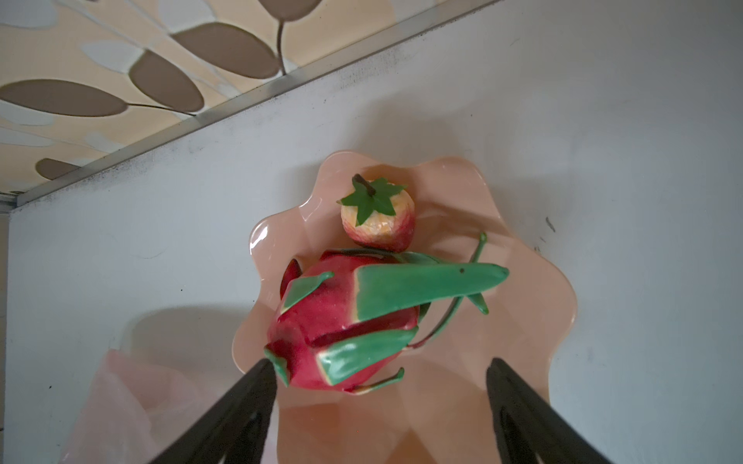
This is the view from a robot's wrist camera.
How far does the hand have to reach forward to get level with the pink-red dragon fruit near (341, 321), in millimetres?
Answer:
I'd say 54 mm.
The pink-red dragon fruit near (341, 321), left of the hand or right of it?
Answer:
For the pink-red dragon fruit near (341, 321), it's left.
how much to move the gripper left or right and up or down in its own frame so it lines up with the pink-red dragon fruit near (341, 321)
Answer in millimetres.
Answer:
Go 22 mm to the left and 31 mm down.
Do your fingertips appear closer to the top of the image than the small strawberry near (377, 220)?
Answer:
No.
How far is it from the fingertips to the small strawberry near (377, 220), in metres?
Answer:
0.098 m away.
